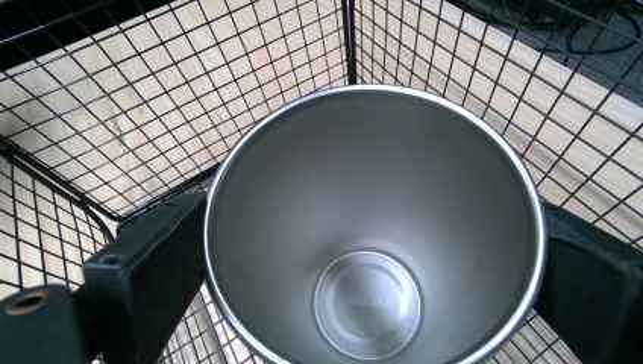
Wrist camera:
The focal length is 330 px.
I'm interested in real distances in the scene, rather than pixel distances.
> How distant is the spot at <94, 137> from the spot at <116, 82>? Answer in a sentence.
In the real scene, the spot at <116, 82> and the spot at <94, 137> are separated by 75 millimeters, point to point.
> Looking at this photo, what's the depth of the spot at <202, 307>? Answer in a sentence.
Measured from the camera, the spot at <202, 307> is 196 millimeters away.
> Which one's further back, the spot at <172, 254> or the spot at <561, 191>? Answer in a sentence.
Seen from the camera, of the spot at <172, 254> and the spot at <561, 191> the further one is the spot at <561, 191>.
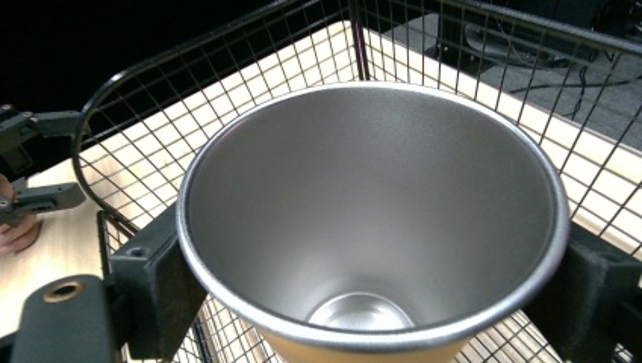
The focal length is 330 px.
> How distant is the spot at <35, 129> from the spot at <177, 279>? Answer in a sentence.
In the real scene, the spot at <177, 279> and the spot at <35, 129> are separated by 361 millimeters, point to point.
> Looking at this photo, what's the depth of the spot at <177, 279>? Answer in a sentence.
Measured from the camera, the spot at <177, 279> is 70 millimeters away.
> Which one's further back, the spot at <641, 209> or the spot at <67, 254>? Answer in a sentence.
Seen from the camera, of the spot at <641, 209> and the spot at <67, 254> the further one is the spot at <67, 254>.
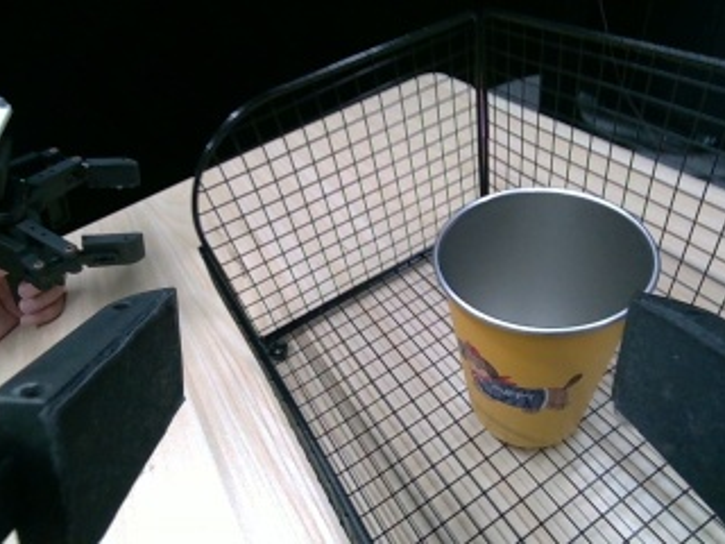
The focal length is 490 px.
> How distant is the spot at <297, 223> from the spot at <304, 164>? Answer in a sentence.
In the real scene, the spot at <304, 164> and the spot at <297, 223> are separated by 105 millimeters, point to point.
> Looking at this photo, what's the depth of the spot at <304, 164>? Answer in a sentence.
Measured from the camera, the spot at <304, 164> is 527 millimeters away.
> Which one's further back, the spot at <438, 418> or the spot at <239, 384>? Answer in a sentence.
Seen from the camera, of the spot at <438, 418> and the spot at <239, 384> the further one is the spot at <239, 384>.
